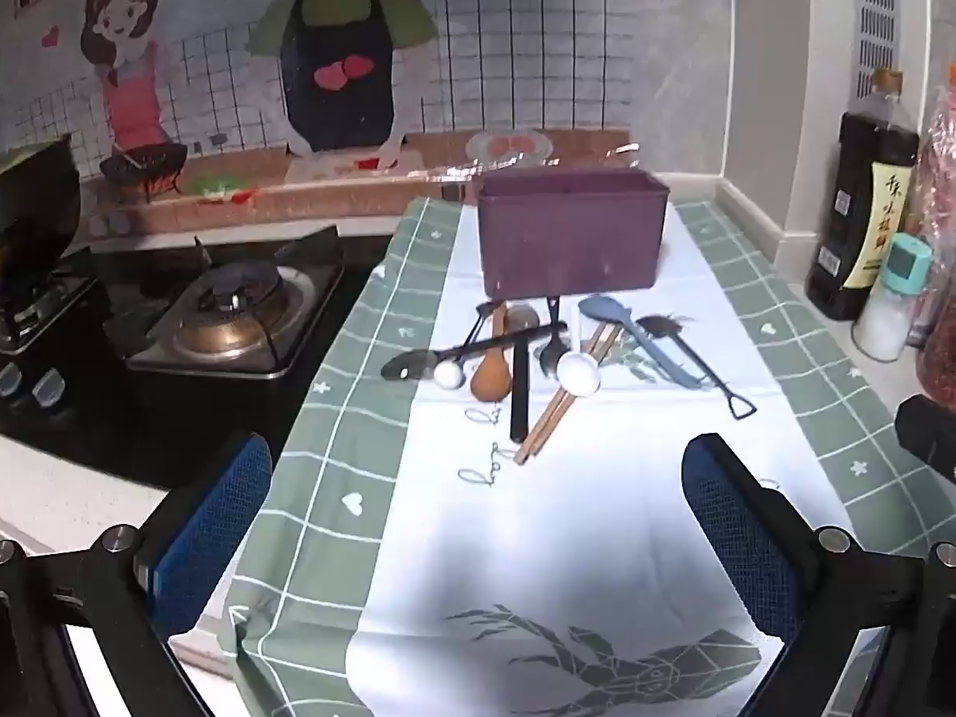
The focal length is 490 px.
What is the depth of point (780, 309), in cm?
42.1
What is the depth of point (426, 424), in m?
0.341
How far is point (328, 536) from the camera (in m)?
0.260
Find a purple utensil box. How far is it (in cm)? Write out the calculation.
Position in the image: (558, 231)
Opposite edges: (478, 235), (663, 228)
Size in pixels = √((663 − 478)² + (235 − 228)²) = 185 px
Real size ≈ 18.2 cm
Distance = focal length × real size / size in pixels = 490 × 18.2 / 185 = 48.2 cm
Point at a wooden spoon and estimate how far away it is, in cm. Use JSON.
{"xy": [492, 381], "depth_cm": 37.3}
